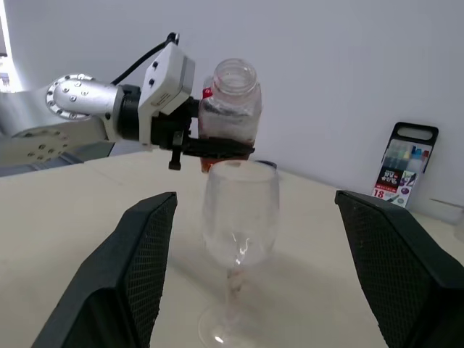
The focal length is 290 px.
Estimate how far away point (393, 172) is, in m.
0.560
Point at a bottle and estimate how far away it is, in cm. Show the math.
Position in the image: (229, 114)
Endpoints: (225, 138), (238, 58)
Span in pixels = √((238 - 225)² + (138 - 58)²) = 81 px
Physical span ≈ 7.1 cm
Depth = focal length × physical span / span in pixels = 290 × 7.1 / 81 = 25.4 cm
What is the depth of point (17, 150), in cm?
26.1
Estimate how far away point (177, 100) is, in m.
0.232
